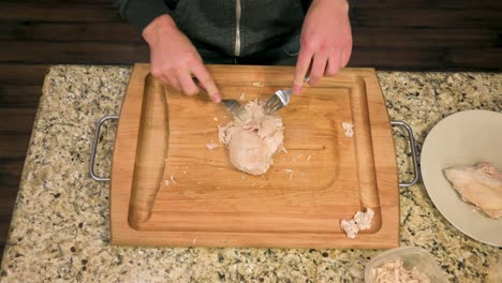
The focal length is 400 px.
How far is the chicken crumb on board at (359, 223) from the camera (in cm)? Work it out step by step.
Edge pixels: (341, 229), (374, 211)
Actual size ≈ 9.2 cm
Apparent size = √((374 - 341)² + (229 - 211)²) = 38 px
Distance from the camera = focal length · actual size / apparent size = 400 · 9.2 / 38 = 96.8 cm
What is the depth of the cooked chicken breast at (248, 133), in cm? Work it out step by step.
Edge pixels: (230, 162), (280, 117)
Actual size ≈ 18.1 cm
Apparent size = √((280 - 230)² + (162 - 117)²) = 67 px
Distance from the camera = focal length · actual size / apparent size = 400 · 18.1 / 67 = 108.1 cm
